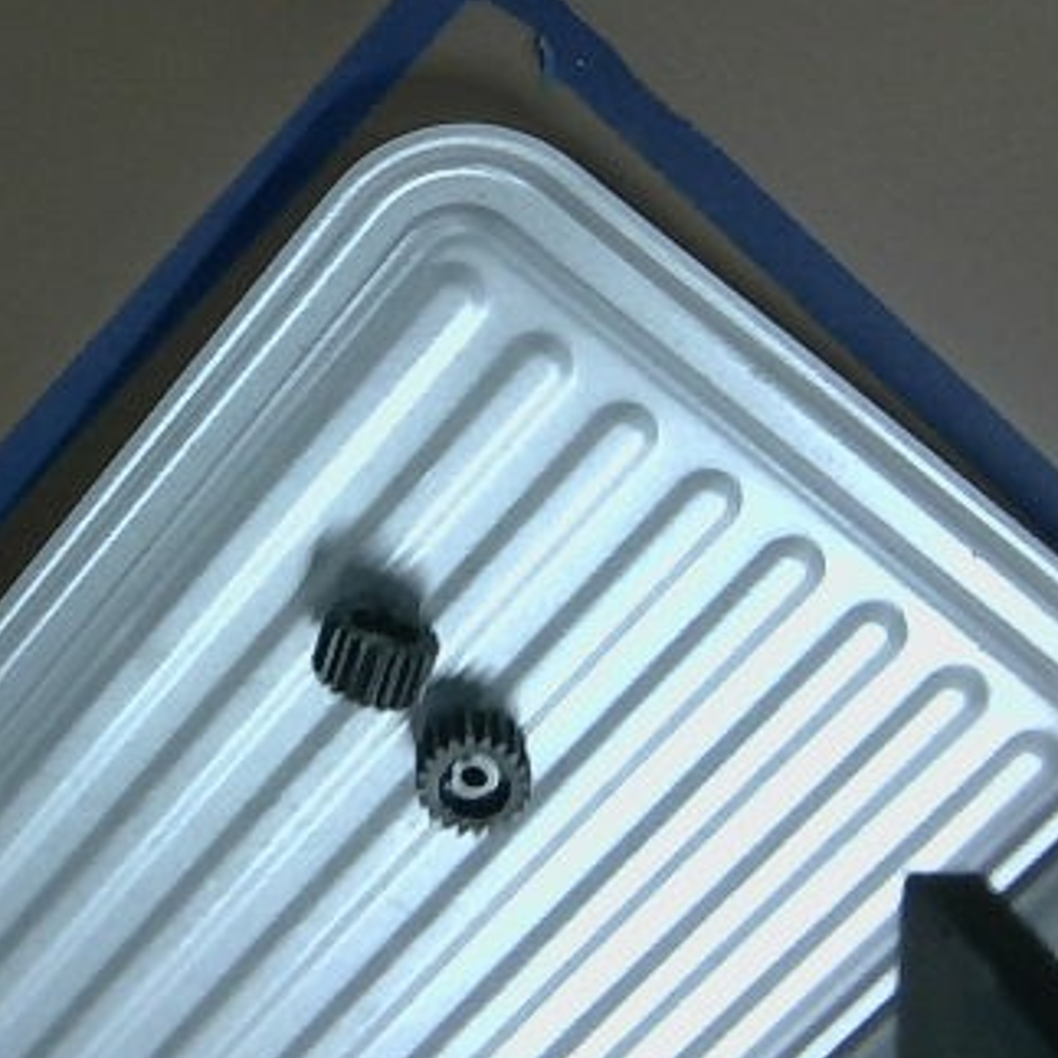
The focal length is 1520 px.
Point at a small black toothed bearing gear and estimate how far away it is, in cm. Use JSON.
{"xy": [473, 751], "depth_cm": 27.9}
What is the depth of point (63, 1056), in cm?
31.2
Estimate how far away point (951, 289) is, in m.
0.265
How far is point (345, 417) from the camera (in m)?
0.275
